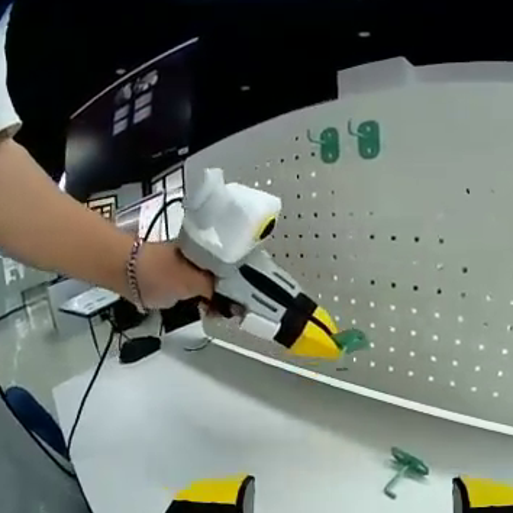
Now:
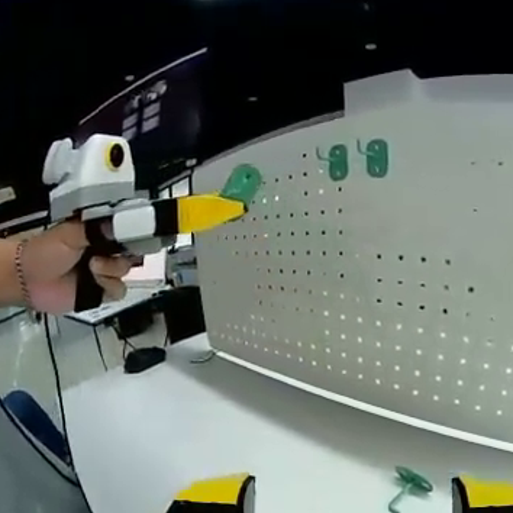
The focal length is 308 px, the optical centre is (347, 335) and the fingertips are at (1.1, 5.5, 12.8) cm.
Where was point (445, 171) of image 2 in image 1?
[437, 152]
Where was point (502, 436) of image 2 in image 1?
[499, 419]
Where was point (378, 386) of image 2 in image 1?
[373, 368]
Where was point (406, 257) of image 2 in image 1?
[399, 237]
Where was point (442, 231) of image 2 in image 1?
[435, 211]
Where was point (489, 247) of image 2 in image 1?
[482, 226]
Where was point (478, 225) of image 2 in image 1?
[472, 206]
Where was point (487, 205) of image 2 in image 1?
[480, 185]
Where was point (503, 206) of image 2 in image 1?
[496, 186]
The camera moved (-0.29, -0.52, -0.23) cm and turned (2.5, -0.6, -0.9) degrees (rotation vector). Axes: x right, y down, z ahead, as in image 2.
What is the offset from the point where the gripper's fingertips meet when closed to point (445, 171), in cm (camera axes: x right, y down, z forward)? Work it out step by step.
Match in image 1: (437, 152)
Lens distortion: too large to triangulate
Depth: about 25.9 cm
Right of the camera: about 9.6 cm
Down from the camera: about -16.1 cm
From the fingertips = (right, down, depth) - fingertips = (9.6, -16.1, 25.9) - (1.1, 5.5, 12.8) = (8.5, -21.6, 13.1) cm
Would closing now pinch that exact spot? no
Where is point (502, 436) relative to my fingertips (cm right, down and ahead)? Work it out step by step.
Match in image 1: (499, 419)
Lens distortion: too large to triangulate
Depth: about 31.1 cm
Right of the camera: about 17.9 cm
Down from the camera: about 11.7 cm
From the fingertips = (right, down, depth) - fingertips = (17.9, 11.7, 31.1) - (1.1, 5.5, 12.8) = (16.8, 6.2, 18.3) cm
Would closing now pinch that exact spot? no
